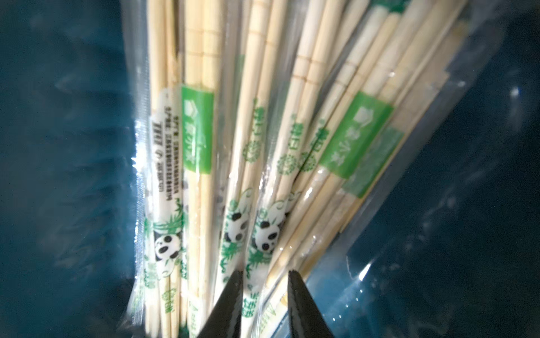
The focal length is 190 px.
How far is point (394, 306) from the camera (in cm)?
8.4
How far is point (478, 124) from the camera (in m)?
0.064
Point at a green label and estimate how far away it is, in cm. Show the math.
Location: (368, 113)
Opposite edges: (339, 125), (370, 144)
Size in pixels = sqrt((370 - 339)^2 + (144 - 125)^2) = 36 px
Physical size ≈ 1.2 cm
Distance = focal length * physical size / size in pixels = 190 * 1.2 / 36 = 6.3 cm
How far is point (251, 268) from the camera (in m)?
0.089
